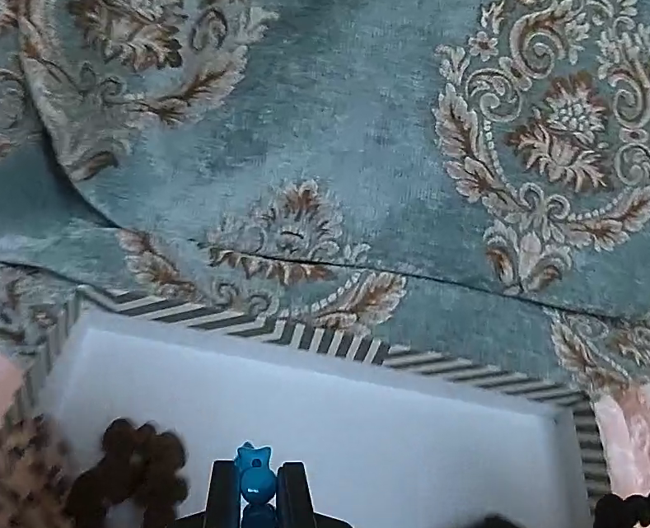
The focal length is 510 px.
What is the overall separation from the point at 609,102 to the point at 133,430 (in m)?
0.38

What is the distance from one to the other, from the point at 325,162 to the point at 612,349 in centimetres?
26.3

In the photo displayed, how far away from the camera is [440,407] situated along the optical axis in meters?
0.30

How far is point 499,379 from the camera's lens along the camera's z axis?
0.974ft

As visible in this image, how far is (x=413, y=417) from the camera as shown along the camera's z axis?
0.29 metres

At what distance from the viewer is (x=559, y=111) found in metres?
0.33

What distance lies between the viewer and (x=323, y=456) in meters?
0.26

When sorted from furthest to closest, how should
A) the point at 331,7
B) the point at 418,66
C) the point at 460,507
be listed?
the point at 418,66
the point at 331,7
the point at 460,507

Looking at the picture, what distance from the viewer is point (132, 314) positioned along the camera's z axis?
0.896 ft

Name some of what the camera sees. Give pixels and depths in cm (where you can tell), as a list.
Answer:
- brown scrunchie (128,478): 20.7 cm
- white tray (425,429): 28.8 cm
- blue bead bracelet (255,485)
- leopard bow (30,488): 16.3 cm

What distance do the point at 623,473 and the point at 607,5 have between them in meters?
0.33

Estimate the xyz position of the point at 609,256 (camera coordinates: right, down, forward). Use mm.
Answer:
(228, -16, 364)

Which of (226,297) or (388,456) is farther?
(226,297)

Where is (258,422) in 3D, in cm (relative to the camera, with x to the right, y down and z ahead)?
(-3.6, 8.5, 26.4)

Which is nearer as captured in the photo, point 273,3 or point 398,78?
point 273,3

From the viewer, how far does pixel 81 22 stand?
0.850ft

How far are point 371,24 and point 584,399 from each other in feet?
0.90

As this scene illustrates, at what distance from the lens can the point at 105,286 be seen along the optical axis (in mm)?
266
